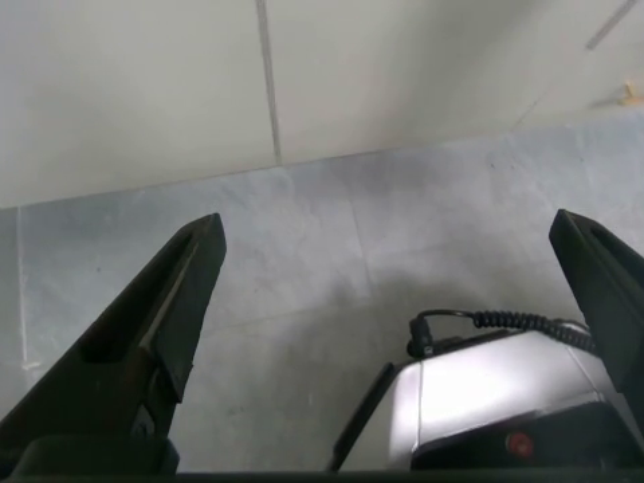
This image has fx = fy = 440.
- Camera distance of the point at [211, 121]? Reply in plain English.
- It's about 564 mm away.
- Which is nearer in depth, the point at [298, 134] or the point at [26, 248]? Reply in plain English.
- The point at [298, 134] is the nearer one.
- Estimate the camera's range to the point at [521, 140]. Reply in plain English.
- About 856 mm from the camera.
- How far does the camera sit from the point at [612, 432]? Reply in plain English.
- 495 mm or so.
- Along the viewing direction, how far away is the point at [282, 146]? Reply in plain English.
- The point at [282, 146] sits about 668 mm away.
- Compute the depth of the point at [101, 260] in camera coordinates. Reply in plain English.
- Roughly 757 mm.
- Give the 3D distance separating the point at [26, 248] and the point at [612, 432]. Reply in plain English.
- The distance is about 899 mm.
